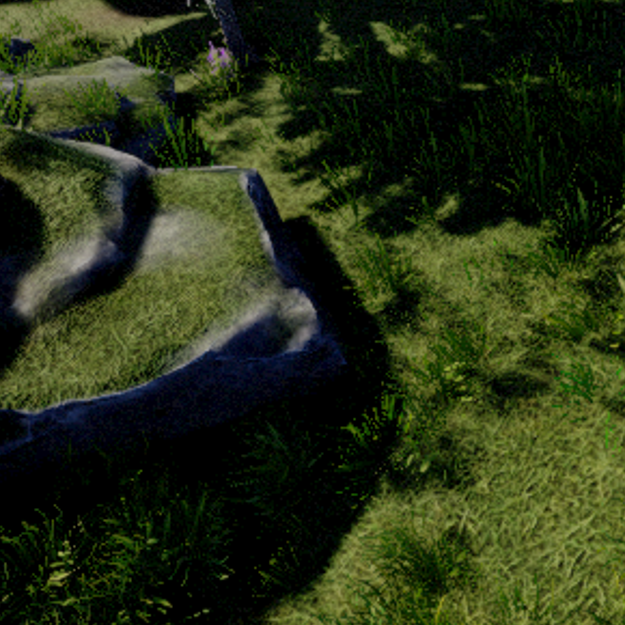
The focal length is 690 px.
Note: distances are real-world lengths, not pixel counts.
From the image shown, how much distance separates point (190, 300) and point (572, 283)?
147 inches

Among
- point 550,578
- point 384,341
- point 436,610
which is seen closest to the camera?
point 550,578

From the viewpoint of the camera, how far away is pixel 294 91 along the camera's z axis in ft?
33.6

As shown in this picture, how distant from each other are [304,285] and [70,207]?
2472 mm

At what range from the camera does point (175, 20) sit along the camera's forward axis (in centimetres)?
1502

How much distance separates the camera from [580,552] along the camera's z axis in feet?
17.4

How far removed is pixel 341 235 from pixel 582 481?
13.8 ft

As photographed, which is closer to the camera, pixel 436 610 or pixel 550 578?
pixel 550 578

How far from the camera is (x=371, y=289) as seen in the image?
7529 millimetres

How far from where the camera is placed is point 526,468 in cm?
589

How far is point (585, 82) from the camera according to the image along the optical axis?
8715 mm

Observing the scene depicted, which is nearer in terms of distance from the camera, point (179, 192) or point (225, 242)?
point (225, 242)

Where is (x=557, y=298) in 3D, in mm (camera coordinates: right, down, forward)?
(2497, -145, 6755)

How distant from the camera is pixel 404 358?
7.17 m

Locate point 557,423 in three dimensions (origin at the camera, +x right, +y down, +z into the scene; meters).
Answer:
(2.17, 0.96, 5.99)

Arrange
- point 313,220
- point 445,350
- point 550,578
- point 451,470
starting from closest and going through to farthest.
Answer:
point 550,578 → point 451,470 → point 445,350 → point 313,220

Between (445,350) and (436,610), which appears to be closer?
(436,610)

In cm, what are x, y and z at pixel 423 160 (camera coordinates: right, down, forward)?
(149, -204, 892)

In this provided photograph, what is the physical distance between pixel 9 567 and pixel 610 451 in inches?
201

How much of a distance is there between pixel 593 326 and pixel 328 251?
3432mm

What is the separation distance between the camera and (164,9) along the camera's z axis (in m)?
15.9

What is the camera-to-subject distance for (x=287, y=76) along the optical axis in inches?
449

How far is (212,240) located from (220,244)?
13 cm
